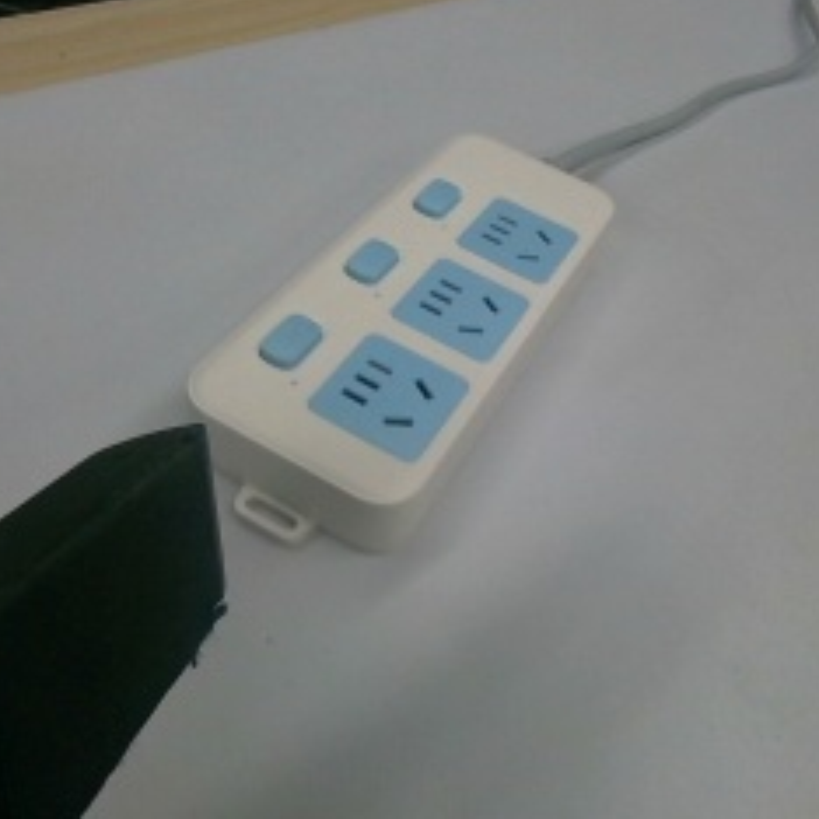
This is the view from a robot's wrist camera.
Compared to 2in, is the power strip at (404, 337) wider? yes
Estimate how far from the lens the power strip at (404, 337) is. 8.9in
